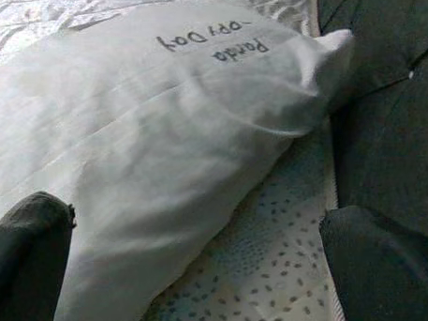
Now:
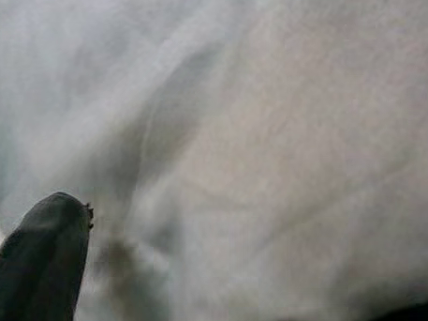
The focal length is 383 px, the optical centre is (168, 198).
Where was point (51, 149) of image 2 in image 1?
out of view
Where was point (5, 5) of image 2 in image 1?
out of view
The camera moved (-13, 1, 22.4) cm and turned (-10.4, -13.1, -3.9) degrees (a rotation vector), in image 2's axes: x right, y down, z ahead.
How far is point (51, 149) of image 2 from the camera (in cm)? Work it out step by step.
Same point in image 1: out of view, so can't triangulate
Depth ≈ 11.1 cm
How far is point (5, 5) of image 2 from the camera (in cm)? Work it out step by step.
Same point in image 1: out of view, so can't triangulate
Depth ≈ 12.0 cm
